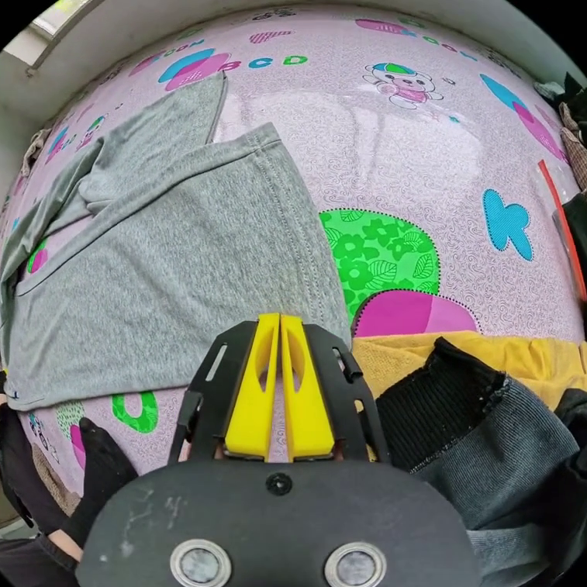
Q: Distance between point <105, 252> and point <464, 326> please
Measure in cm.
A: 34.9 cm
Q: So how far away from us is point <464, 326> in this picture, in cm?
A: 14.0 cm
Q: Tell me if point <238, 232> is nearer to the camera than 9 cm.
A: no
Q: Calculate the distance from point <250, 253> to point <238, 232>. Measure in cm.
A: 2.0 cm
